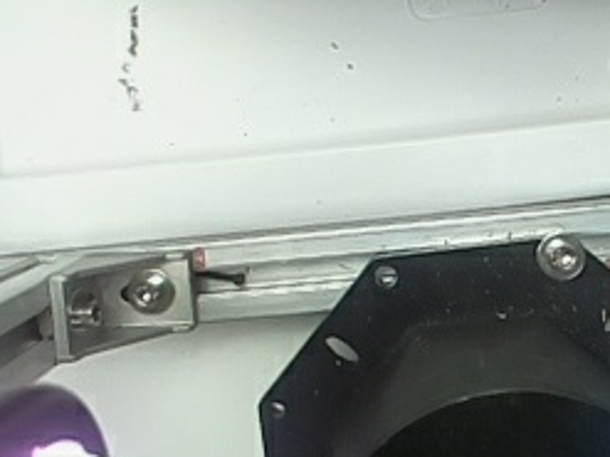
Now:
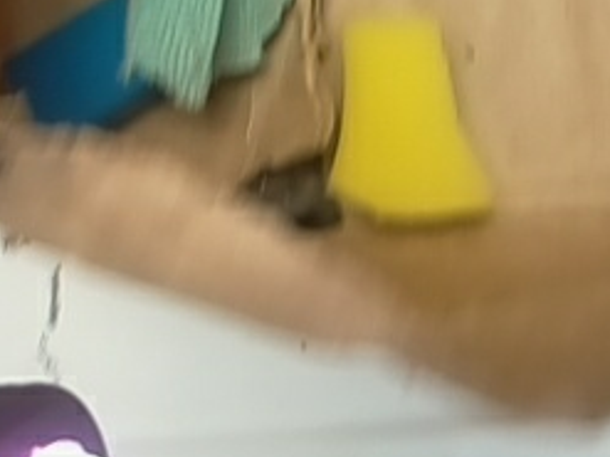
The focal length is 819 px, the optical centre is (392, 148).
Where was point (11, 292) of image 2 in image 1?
[96, 25]
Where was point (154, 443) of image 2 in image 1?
[225, 149]
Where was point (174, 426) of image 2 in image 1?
[241, 133]
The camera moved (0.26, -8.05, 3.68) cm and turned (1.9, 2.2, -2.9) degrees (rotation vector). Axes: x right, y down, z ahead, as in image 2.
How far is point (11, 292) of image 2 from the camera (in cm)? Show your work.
Same point in image 1: (96, 25)
Lens distortion: too large to triangulate
Estimated depth ~ 23.9 cm
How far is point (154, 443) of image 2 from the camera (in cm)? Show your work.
Same point in image 1: (225, 149)
Lens distortion: small
Corrected for the turn = (225, 149) rotated by (-1.9, -2.2, 2.9) degrees = (191, 167)
Parallax in y = 167 - 443 = -276 px
Pixels from centre = 167 - 148 = 19 px
Depth = (focal length * move down - pixels from centre * move ahead) / parallax = (819 * (-8.05) - 19 * 3.68) / (-276) = (-6592.95 - 69.92) / (-276) = -6662.87 / (-276) = 24.1 cm
